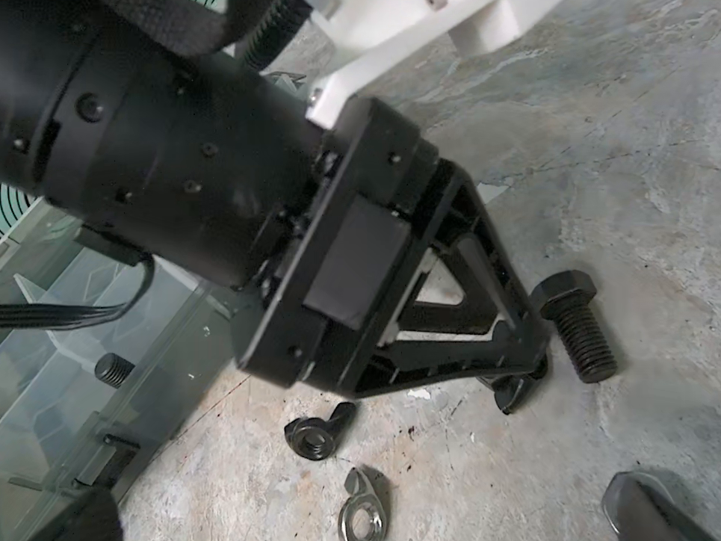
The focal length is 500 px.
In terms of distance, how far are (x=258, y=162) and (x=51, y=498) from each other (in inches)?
9.03

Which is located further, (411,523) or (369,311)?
(411,523)

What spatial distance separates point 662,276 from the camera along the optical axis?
21.6 centimetres

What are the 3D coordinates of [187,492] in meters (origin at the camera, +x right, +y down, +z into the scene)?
(-0.092, 0.110, 0.281)

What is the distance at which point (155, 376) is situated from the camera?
280 millimetres

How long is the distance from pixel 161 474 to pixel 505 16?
0.919ft

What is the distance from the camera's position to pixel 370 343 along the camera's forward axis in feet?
0.415

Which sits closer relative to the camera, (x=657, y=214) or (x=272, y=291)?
(x=272, y=291)

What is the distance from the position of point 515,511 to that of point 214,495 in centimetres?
15.3

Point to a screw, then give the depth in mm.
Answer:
(110, 367), 297 mm

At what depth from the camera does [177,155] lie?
117 millimetres

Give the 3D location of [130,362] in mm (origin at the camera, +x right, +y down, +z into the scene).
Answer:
(-140, 52, 314)

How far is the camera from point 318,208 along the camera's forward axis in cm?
10.9

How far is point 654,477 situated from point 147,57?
0.202 m

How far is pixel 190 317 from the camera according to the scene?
284 mm

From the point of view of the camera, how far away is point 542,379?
21.9 cm

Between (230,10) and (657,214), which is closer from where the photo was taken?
(230,10)

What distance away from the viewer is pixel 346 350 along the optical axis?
12.5 centimetres
